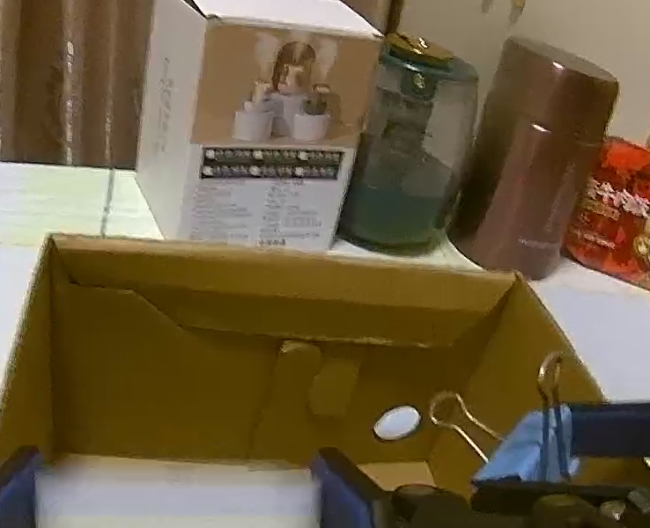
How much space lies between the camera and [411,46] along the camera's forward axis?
51.2 cm

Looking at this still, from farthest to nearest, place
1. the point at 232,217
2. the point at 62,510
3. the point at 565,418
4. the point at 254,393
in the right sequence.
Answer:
the point at 232,217, the point at 254,393, the point at 565,418, the point at 62,510

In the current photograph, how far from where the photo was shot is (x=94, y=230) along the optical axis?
1.580ft

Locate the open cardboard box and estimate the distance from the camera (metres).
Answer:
(269,278), 0.267 metres

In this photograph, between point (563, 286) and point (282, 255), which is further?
point (563, 286)

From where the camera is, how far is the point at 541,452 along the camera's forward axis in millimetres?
200

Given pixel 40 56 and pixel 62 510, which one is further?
pixel 40 56

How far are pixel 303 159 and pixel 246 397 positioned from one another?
0.731 feet

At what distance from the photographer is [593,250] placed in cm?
63.1

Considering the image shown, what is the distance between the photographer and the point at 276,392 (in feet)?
0.986

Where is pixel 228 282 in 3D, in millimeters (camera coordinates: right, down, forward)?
(-39, 7, 264)

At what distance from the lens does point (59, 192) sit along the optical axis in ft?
1.694

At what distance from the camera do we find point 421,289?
0.286 meters

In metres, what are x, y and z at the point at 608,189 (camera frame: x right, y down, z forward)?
(0.287, -0.075, 0.615)

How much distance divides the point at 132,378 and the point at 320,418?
0.094 m

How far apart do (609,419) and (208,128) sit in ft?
1.052

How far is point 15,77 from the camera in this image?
1.181 m

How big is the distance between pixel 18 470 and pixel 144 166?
0.432 meters
